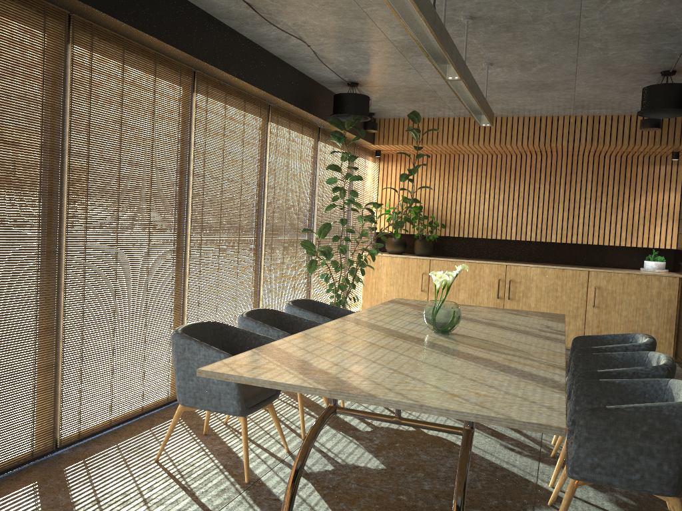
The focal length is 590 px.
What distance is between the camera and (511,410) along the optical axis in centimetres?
267

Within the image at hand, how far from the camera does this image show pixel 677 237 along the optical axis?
913cm

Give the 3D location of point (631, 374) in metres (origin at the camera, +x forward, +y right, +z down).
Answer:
(3.86, 1.90, 0.78)

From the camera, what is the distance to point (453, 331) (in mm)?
4722

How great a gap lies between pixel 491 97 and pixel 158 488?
20.2ft

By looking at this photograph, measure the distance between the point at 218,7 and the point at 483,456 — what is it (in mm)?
4235

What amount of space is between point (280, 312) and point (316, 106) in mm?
3108

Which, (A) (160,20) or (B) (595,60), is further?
(B) (595,60)

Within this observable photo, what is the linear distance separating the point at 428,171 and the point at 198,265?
585cm

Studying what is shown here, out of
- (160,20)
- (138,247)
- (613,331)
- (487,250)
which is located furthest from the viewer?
(487,250)

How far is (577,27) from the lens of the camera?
4974 mm

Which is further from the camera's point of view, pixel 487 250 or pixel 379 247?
pixel 487 250

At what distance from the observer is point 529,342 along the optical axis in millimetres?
4375

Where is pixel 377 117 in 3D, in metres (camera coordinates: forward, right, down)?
(9.51, 0.60, -2.23)

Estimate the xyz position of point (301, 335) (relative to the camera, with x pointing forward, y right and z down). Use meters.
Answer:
(4.18, -0.28, 0.57)

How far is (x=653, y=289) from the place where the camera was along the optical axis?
8.73 m

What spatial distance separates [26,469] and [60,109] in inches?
95.1

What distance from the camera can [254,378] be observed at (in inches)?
117

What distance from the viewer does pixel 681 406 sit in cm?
299

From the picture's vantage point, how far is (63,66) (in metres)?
4.02

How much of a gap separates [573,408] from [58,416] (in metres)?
3.50

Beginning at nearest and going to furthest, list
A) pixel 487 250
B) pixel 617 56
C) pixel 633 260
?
pixel 617 56 < pixel 633 260 < pixel 487 250

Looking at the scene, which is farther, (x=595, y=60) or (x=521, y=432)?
(x=595, y=60)
